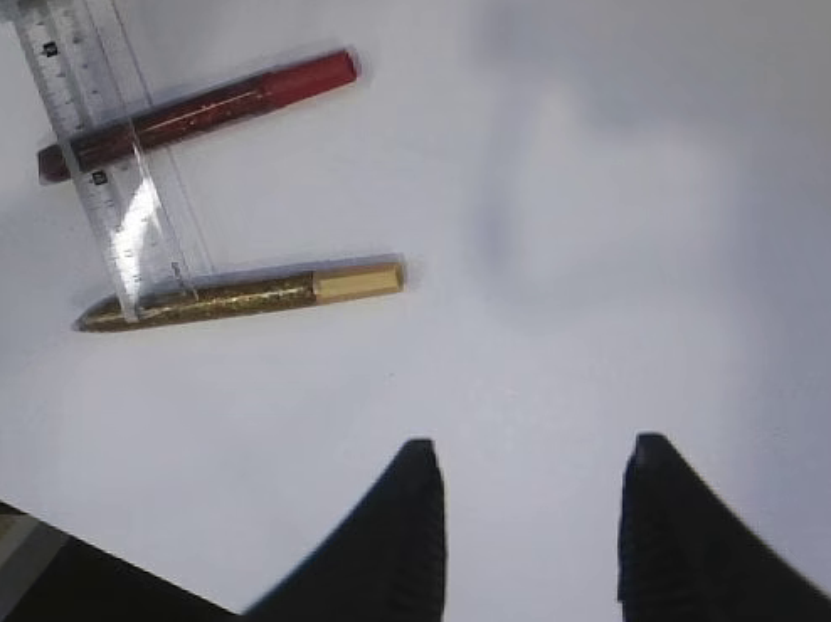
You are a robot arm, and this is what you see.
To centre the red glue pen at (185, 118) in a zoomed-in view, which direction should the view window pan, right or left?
left
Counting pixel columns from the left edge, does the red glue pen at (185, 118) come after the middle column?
no
